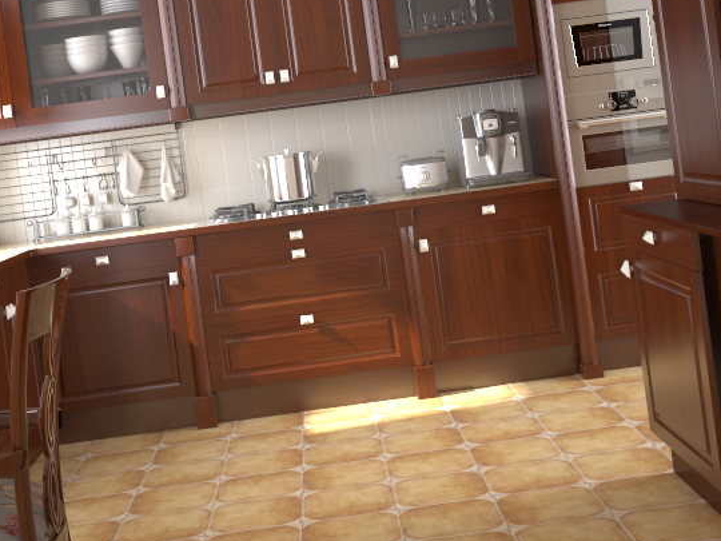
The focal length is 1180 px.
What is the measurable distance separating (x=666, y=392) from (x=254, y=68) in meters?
2.33

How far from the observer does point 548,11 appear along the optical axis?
471cm

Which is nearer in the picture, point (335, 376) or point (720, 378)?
point (720, 378)

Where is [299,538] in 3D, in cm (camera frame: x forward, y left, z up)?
(343, 17, -75)

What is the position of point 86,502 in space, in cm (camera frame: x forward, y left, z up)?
(405, 92, -77)

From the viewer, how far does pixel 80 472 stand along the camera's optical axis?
4448 mm

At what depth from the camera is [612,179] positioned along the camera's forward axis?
4.88 metres

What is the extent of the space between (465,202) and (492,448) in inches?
45.9

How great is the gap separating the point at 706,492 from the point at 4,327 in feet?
8.30

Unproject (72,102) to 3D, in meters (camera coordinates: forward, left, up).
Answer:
(4.86, 1.20, 0.70)

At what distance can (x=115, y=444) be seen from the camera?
4.81 metres

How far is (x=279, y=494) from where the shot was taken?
3863mm

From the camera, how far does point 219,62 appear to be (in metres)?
4.86

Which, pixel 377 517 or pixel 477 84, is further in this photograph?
pixel 477 84

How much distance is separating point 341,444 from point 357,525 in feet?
2.96

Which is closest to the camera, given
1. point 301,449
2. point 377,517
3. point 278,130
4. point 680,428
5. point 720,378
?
point 720,378

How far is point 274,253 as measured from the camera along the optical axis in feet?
15.9

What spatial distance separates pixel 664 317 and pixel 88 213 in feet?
9.81

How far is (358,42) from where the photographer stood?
4876mm

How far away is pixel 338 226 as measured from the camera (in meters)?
4.84

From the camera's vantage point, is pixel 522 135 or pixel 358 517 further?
pixel 522 135

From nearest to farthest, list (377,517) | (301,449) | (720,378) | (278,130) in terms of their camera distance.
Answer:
(720,378), (377,517), (301,449), (278,130)

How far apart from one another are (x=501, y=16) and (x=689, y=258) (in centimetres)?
223
